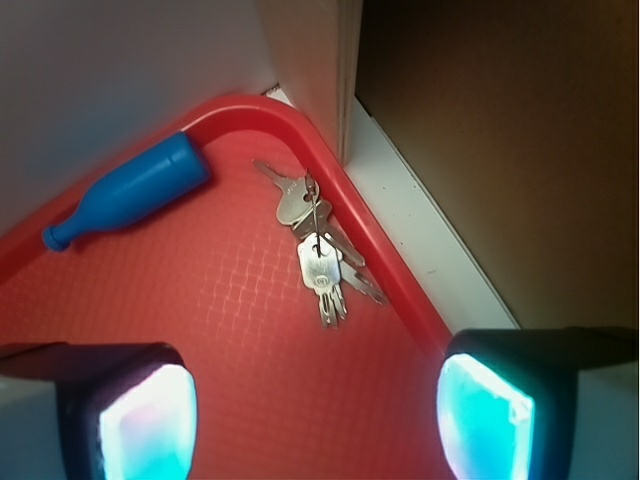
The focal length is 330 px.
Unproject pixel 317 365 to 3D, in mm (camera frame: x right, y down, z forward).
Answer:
(8, 74, 202)

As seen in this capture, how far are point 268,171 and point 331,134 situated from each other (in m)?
0.06

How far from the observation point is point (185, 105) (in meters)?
0.20

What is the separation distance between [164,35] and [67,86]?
0.06m

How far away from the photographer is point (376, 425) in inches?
7.67

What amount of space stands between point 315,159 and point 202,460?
0.20 m

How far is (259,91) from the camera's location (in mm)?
227

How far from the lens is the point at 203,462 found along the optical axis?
19.8 centimetres

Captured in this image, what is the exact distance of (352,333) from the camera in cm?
20.3

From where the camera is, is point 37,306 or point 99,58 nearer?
point 99,58

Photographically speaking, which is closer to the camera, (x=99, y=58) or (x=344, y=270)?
(x=99, y=58)

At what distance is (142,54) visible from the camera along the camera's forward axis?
0.16 meters

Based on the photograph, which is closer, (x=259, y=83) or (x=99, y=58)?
(x=99, y=58)

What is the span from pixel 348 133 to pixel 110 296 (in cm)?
18.4

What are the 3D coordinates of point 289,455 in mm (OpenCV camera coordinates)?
(-9, 128, 195)

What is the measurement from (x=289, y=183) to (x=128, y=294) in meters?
0.13

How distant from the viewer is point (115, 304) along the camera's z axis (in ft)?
0.70

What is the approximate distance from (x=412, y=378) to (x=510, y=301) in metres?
0.08

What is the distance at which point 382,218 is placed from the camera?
21.7 cm

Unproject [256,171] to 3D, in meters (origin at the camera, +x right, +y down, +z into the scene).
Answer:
(-0.032, -0.049, 0.220)

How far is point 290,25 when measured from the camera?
0.453 feet
